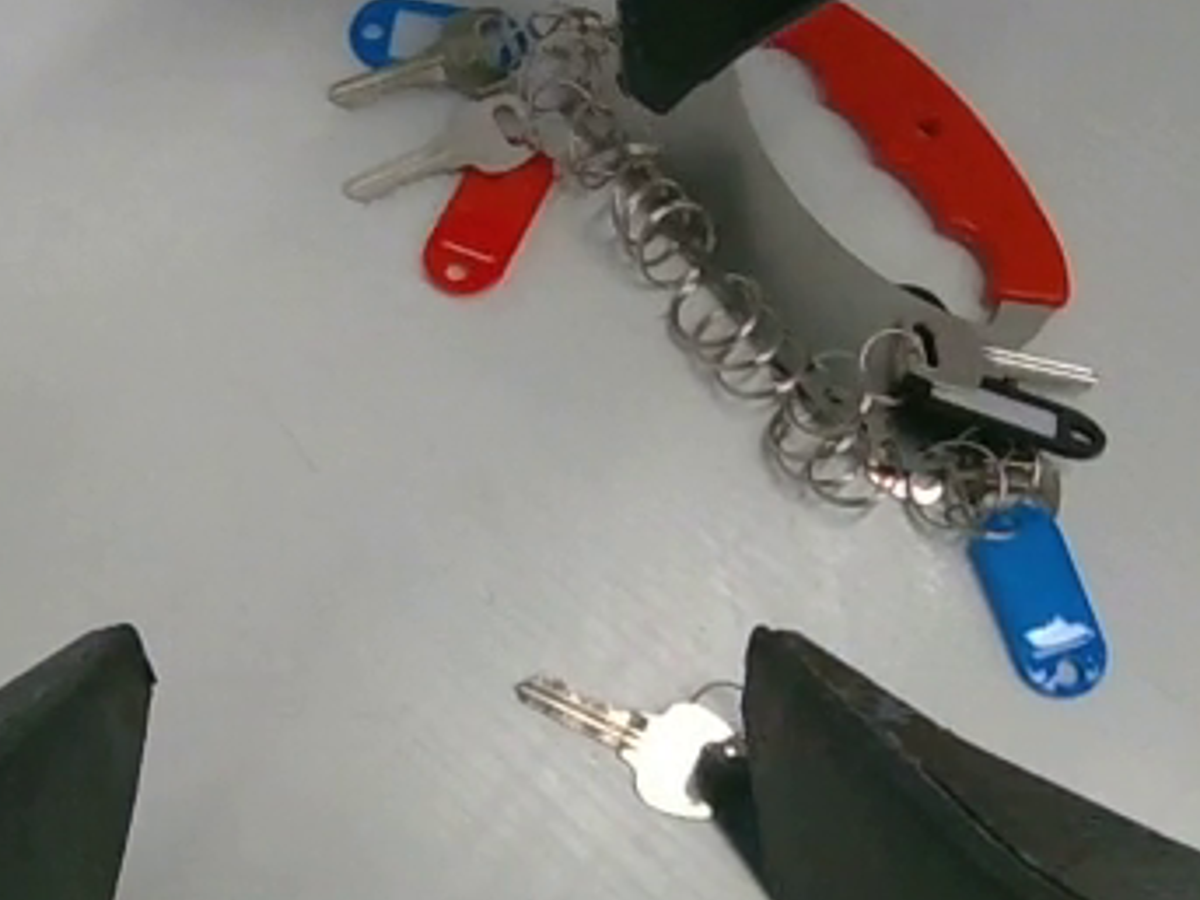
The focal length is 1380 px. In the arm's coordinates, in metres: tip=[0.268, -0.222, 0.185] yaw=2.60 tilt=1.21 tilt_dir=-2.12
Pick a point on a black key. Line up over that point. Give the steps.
Black key: at (641, 754)
Where the gripper would land: (440, 821)
Error right in the image ≈ 0.046 m
Error up in the image ≈ 0.015 m
Image right, in the arm's axes = (cos(yaw), sin(yaw)) = (cos(2.60), sin(2.60)) = (-0.857, 0.516)
Image up, in the arm's axes = (-sin(yaw), cos(yaw)) = (-0.516, -0.857)
Move = error right * image right + error up * image up = 0.046 * (-0.857, 0.516) + 0.015 * (-0.516, -0.857) = (-0.047, 0.011) m
Target = tip + move = (0.268, -0.222) + (-0.047, 0.011) = (0.221, -0.211) m
Length of the move = sqrt((-0.047)^2 + 0.011^2) = 0.048 m
Lined up to begin with (within 0.02 m)? 0.048 >= 0.02, so no
